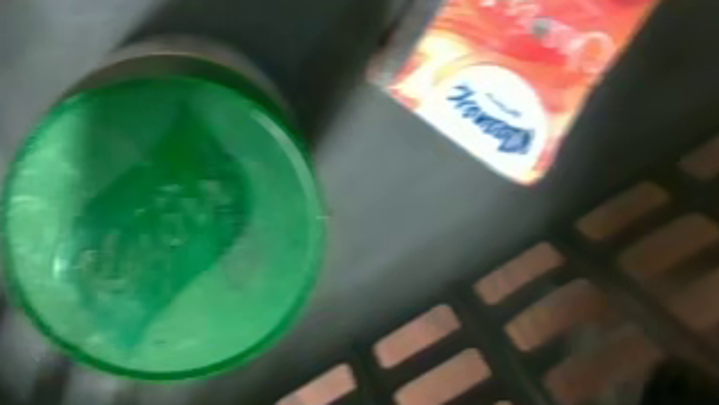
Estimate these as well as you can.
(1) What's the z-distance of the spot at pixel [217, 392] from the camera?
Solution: 0.244m.
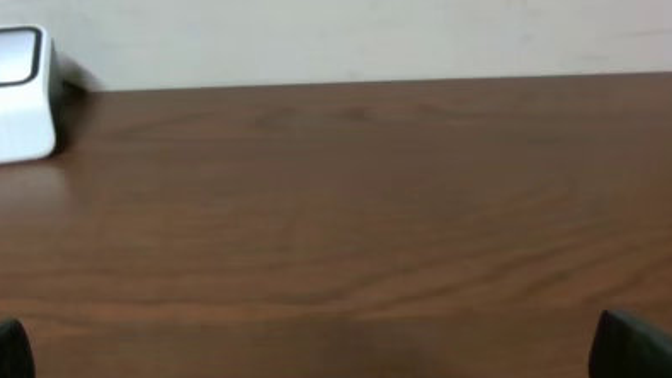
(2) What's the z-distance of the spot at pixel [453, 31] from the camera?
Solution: 0.597m.
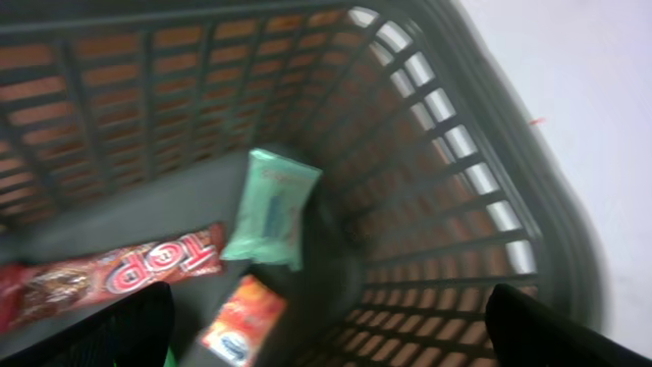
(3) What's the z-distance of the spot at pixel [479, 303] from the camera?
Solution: 0.270m.
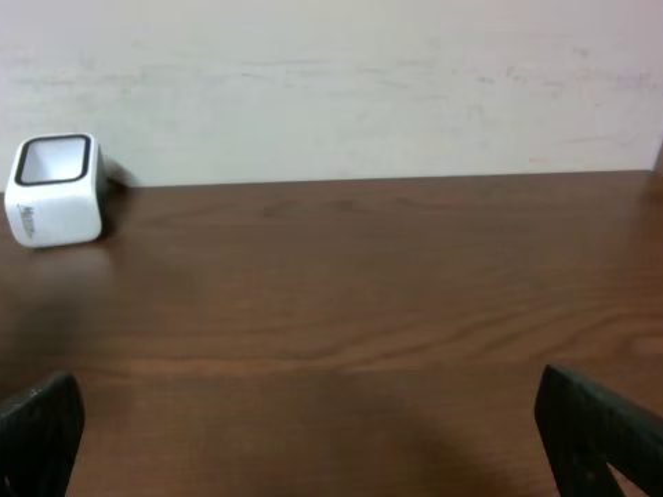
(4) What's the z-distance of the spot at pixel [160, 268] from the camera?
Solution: 0.423m.
